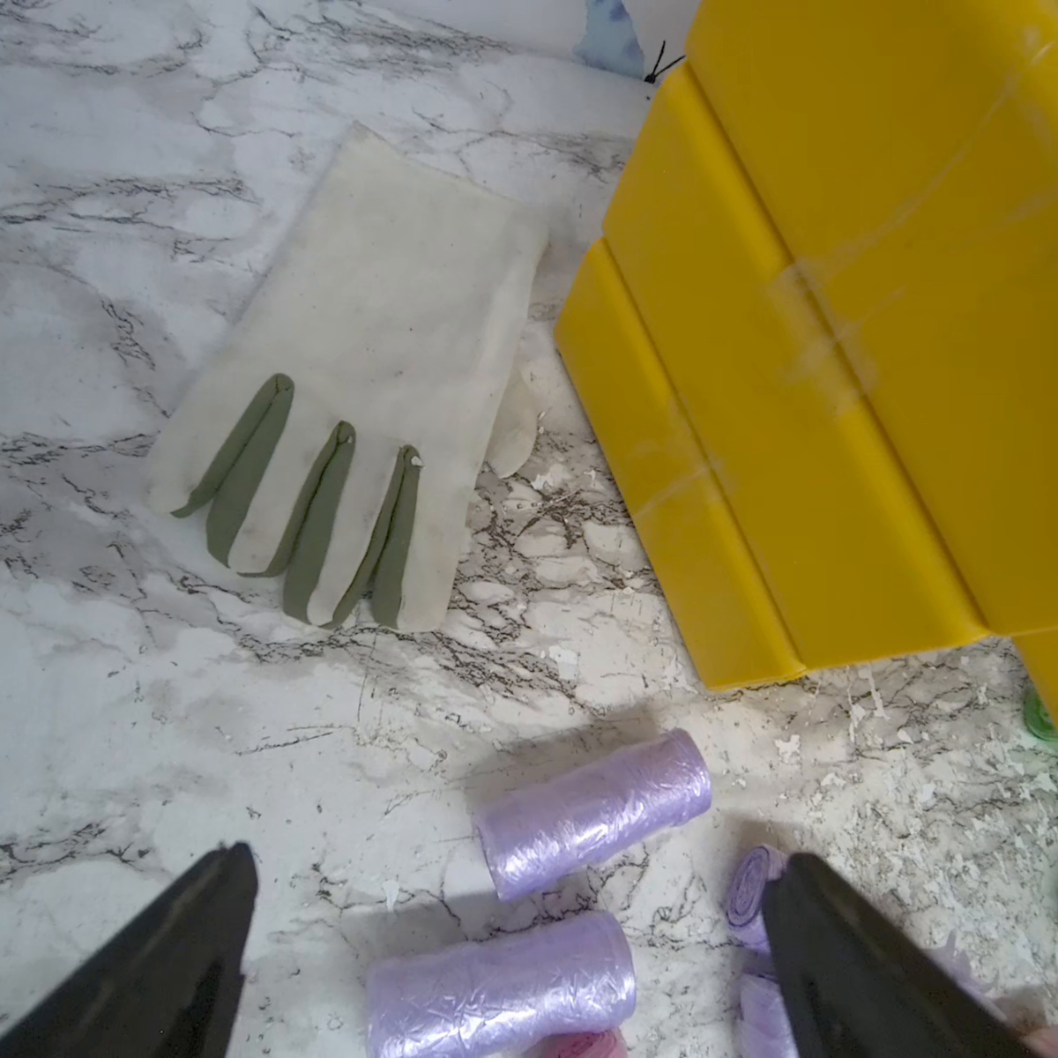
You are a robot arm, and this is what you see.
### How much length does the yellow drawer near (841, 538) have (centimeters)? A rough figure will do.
approx. 20 cm

